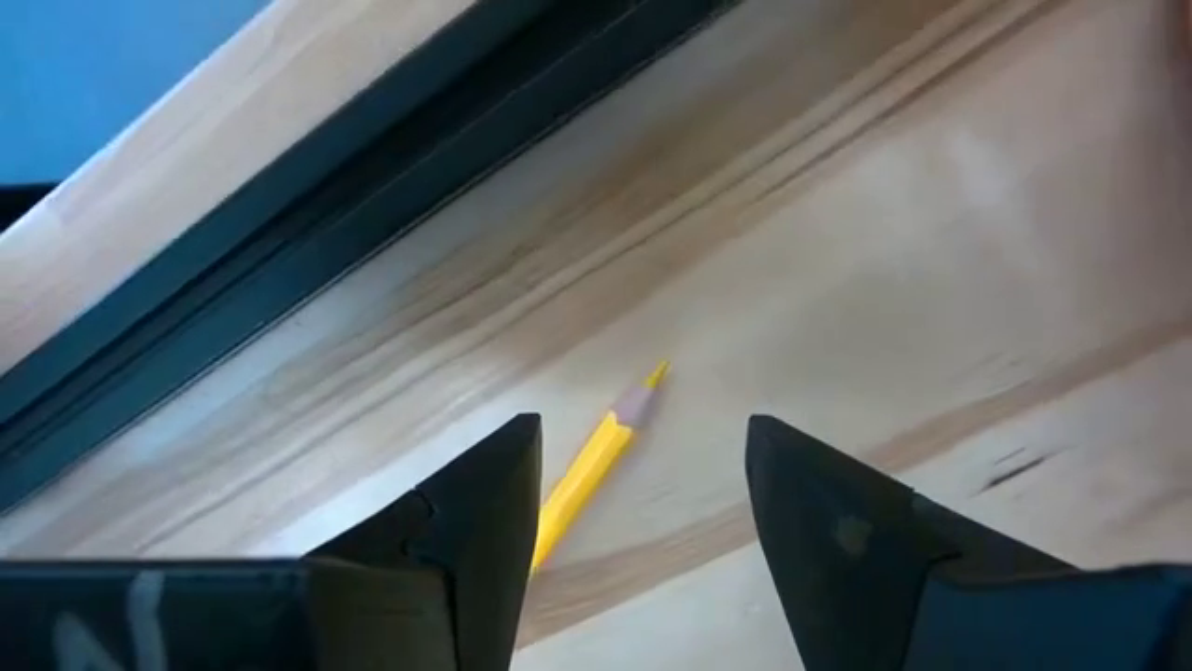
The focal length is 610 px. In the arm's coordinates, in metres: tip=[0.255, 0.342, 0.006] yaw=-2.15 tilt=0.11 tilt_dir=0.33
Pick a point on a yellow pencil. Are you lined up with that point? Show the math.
Yellow pencil: at (609, 438)
Going straight down, the gripper lands at: (656, 414)
Error right in the image ≈ -0.009 m
Error up in the image ≈ -0.005 m
Image right, in the arm's axes = (cos(yaw), sin(yaw)) = (cos(-2.15), sin(-2.15)) = (-0.547, -0.837)
Image up, in the arm's axes = (-sin(yaw), cos(yaw)) = (0.837, -0.547)
Move = error right · image right + error up · image up = -0.009 · (-0.547, -0.837) + (-0.005) · (0.837, -0.547) = (0.001, 0.010) m
Goal = tip + move = (0.255, 0.342) + (0.001, 0.010) = (0.256, 0.352) m
Distance to move = √(0.001² + 0.010²) = 0.010 m
Lined up (within 0.02 m)? 0.010 < 0.02, so yes
